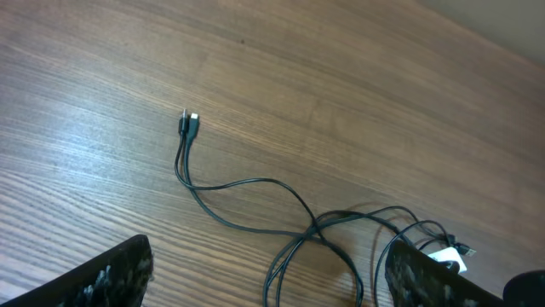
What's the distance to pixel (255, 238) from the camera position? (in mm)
324 mm.
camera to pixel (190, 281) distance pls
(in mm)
295 mm.
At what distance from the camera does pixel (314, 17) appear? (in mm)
441 mm.
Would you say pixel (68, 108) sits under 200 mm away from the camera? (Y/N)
N.
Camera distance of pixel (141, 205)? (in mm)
302 mm.
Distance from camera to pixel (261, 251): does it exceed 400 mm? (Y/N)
N.
